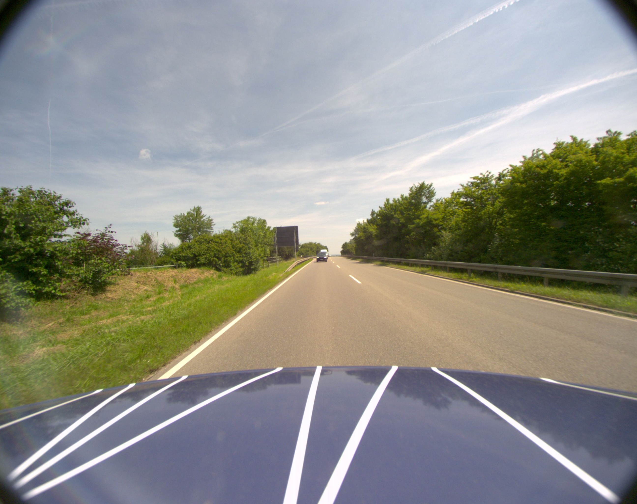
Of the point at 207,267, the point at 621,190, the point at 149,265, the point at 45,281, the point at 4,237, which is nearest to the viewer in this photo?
the point at 4,237

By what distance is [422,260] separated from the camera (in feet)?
67.4

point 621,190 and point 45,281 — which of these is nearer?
point 45,281

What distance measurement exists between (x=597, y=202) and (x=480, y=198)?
6080 mm

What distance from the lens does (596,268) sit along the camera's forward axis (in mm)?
8335

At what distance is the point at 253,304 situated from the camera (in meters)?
7.28

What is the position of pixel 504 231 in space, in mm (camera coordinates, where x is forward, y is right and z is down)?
(14117, 11672, -1457)

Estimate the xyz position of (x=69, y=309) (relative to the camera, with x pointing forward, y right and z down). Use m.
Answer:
(6.32, -7.07, 1.55)

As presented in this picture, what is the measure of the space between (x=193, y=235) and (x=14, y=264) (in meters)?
55.9

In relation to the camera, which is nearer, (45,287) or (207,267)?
(45,287)

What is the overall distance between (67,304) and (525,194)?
57.5 feet

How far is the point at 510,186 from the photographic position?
35.4ft

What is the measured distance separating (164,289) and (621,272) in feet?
56.2

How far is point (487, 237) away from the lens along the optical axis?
14.2 m

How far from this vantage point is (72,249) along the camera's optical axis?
248 inches

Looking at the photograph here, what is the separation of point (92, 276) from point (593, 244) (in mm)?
17781

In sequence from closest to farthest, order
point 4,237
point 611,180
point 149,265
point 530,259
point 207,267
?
1. point 4,237
2. point 611,180
3. point 530,259
4. point 207,267
5. point 149,265

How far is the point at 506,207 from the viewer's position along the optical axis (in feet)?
39.4

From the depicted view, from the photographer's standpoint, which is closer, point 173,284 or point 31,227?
point 31,227

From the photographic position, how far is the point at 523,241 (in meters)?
11.7

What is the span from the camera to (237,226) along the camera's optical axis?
982 inches

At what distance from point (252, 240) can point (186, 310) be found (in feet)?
48.6

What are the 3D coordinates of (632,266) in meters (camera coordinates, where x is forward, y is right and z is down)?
(6.92, 9.68, 0.37)
